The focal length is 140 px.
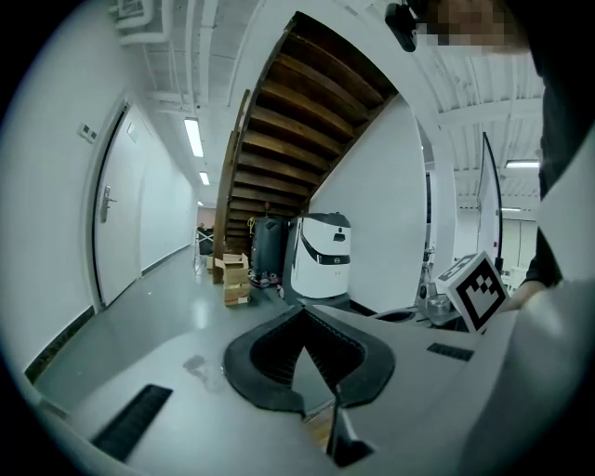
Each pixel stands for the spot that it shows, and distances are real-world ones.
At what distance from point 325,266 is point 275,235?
3.335 ft

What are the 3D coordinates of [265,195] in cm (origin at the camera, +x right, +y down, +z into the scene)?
(-55.5, -65.7, 214.0)

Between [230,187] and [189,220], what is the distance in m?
3.94

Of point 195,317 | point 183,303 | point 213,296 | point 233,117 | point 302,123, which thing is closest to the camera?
point 195,317

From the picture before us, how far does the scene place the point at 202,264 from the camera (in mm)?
2700

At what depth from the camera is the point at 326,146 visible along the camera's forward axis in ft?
5.05

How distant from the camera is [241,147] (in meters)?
1.32

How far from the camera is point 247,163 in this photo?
1.54 meters

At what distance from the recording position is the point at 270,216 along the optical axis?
2.42 metres

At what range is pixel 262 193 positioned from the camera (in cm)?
211.1

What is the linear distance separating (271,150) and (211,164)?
2.94m

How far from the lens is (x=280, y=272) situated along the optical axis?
2180 mm

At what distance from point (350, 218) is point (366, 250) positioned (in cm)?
44.6

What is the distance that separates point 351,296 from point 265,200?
1.85 meters

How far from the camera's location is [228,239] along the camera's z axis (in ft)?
9.61

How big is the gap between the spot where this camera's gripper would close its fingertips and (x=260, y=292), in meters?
1.95

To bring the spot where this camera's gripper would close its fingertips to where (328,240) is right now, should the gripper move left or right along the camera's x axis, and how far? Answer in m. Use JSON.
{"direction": "right", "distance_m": 0.266}

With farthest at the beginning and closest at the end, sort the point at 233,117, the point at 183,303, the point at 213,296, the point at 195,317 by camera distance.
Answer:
the point at 233,117, the point at 213,296, the point at 183,303, the point at 195,317

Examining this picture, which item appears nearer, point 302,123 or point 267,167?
point 302,123

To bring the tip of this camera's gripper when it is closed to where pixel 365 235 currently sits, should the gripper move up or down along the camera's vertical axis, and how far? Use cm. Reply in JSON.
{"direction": "up", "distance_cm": 6.8}

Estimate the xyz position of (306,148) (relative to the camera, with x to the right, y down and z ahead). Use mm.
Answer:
(77, -1147, 1631)

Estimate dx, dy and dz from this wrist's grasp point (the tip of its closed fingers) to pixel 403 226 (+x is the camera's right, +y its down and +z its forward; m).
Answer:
(0.957, -0.152, 1.023)

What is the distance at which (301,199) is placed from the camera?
244.7 centimetres

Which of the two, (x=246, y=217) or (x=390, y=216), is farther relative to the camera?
(x=246, y=217)

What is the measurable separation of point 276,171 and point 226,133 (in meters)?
1.55

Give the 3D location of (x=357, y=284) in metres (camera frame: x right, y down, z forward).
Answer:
(0.665, 0.550, 1.522)
